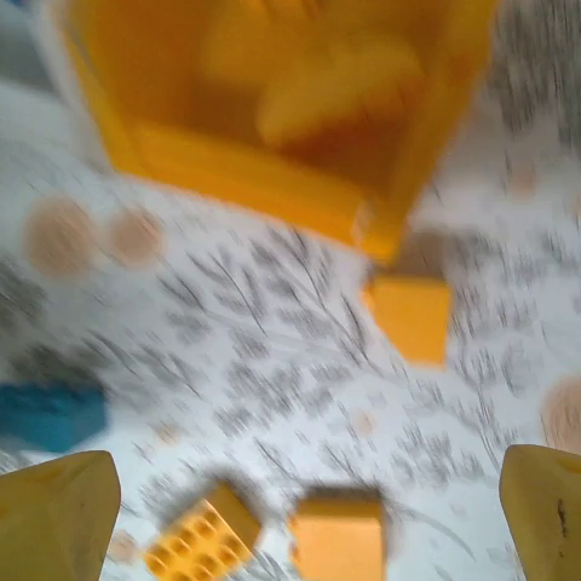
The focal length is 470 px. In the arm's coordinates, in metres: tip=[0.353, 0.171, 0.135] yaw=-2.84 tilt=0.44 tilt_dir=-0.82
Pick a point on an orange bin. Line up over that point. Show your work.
Orange bin: at (252, 170)
Where the gripper would land: (360, 355)
Gap right in the image ~ -0.034 m
Gap up in the image ~ 0.076 m
Image right, in the arm's axes = (cos(yaw), sin(yaw)) = (cos(-2.84), sin(-2.84)) = (-0.955, -0.297)
Image up, in the arm's axes = (-sin(yaw), cos(yaw)) = (0.297, -0.955)
Move = gap right * image right + gap up * image up = -0.034 * (-0.955, -0.297) + 0.076 * (0.297, -0.955) = (0.055, -0.062) m
Target = tip + move = (0.353, 0.171) + (0.055, -0.062) = (0.408, 0.109) m
Length of the move = sqrt(0.055**2 + (-0.062)**2) = 0.083 m
Lined up before moving (within 0.02 m)? 0.083 >= 0.02, so no
